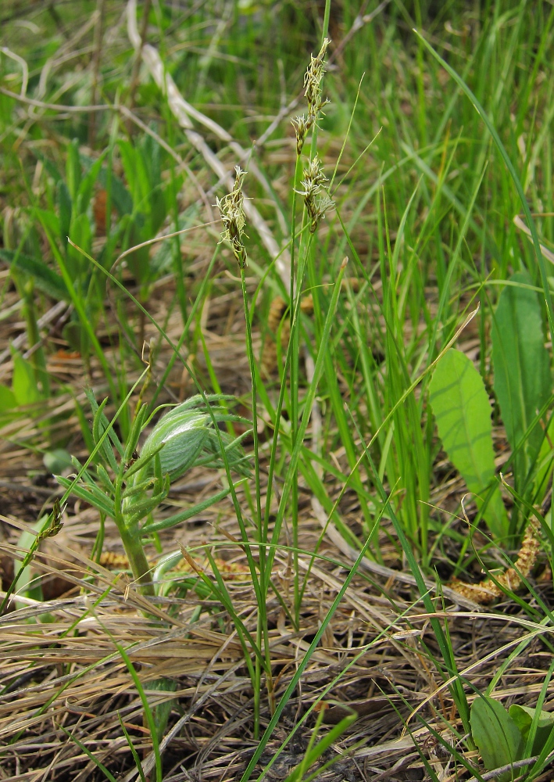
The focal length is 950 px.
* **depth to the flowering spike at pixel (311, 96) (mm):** 213
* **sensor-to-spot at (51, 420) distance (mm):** 378
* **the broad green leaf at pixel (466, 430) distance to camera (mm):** 290
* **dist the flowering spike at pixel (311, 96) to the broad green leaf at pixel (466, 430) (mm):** 121
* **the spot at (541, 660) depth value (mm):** 263
